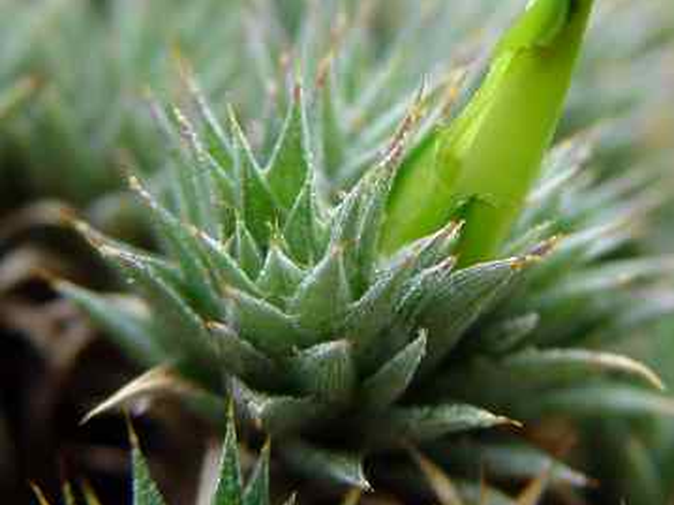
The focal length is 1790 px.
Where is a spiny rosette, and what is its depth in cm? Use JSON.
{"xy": [397, 265], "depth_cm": 10.6}
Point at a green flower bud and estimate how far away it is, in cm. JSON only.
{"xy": [504, 117], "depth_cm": 10.6}
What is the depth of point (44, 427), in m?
0.141
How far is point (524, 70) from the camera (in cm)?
10.4
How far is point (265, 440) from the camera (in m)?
0.116
